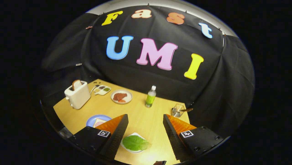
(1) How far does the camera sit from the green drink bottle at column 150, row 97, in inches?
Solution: approx. 21.5 in
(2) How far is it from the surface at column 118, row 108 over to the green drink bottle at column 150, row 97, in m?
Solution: approx. 0.269 m
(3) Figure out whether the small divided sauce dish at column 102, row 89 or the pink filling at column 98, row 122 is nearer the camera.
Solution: the pink filling
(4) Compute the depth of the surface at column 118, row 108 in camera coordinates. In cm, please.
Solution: approx. 52.7 cm
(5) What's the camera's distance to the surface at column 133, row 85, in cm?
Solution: approx. 85.6 cm
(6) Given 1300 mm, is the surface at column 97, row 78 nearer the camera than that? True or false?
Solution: true
